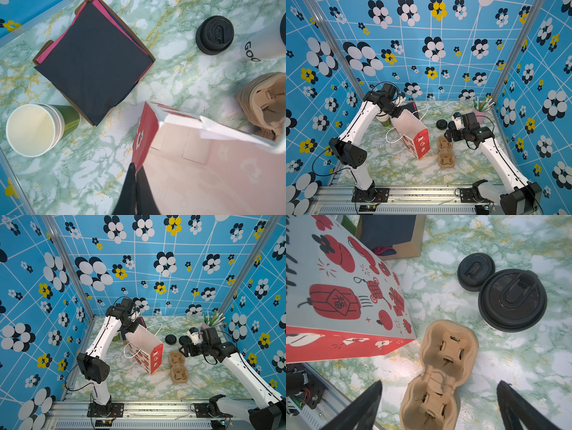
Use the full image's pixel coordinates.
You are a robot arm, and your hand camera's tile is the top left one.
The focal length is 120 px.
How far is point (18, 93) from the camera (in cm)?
33.8
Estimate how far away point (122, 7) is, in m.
0.33
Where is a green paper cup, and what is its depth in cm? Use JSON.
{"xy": [67, 119], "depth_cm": 26.0}
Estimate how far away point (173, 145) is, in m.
0.32
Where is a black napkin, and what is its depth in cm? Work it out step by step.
Pixel: (93, 65)
Endpoints: (64, 36), (126, 94)
Apparent size = sqrt((126 - 64)**2 + (94 - 36)**2) = 85 px
Physical size ~ 19.7 cm
Distance from the camera = focal length * physical size / apparent size = 120 * 19.7 / 85 = 27.8 cm
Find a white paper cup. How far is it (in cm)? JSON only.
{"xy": [262, 49], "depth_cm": 27.0}
